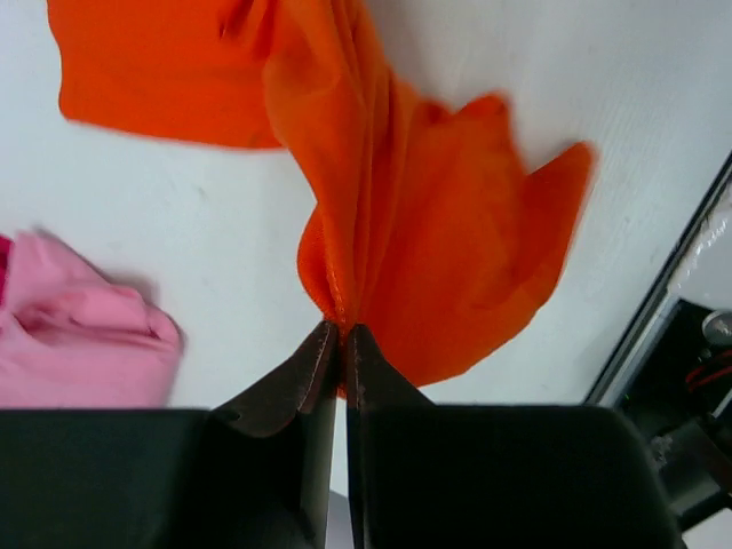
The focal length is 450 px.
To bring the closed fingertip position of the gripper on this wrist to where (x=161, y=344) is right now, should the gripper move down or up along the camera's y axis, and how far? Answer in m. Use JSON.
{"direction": "down", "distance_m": 0.053}

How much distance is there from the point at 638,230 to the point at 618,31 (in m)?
0.148

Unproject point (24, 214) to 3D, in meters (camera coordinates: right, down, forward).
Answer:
(-0.385, -0.077, 0.505)

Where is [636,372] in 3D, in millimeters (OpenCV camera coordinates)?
(240, 79, 386)

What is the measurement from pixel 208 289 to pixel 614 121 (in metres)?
0.401

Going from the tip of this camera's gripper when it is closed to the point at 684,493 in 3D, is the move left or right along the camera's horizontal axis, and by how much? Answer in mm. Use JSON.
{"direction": "right", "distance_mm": 28}

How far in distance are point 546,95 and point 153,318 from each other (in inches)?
17.45

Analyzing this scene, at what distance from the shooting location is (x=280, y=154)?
40.7 centimetres

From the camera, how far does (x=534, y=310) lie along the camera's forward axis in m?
0.369

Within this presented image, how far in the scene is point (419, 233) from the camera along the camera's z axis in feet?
1.133

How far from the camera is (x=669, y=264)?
0.355 m

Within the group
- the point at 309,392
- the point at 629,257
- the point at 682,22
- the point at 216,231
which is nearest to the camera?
the point at 309,392

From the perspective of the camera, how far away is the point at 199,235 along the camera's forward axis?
456 millimetres

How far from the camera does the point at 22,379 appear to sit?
457 mm

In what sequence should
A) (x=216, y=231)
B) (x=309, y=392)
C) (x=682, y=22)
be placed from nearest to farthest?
(x=309, y=392), (x=682, y=22), (x=216, y=231)

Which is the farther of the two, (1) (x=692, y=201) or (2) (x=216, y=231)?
(2) (x=216, y=231)

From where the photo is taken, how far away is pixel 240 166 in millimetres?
421

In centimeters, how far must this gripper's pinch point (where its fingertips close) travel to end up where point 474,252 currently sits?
22.5

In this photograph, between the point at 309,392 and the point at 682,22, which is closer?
the point at 309,392

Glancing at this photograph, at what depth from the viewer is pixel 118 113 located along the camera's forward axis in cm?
41.6

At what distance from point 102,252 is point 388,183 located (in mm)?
357

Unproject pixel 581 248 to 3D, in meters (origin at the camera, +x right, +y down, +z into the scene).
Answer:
(0.182, -0.027, 0.368)

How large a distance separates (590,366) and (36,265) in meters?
0.581

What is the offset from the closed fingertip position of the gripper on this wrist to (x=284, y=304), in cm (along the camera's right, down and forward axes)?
(-7.3, 0.7, 30.6)

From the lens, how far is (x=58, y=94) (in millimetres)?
413

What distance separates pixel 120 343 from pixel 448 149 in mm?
393
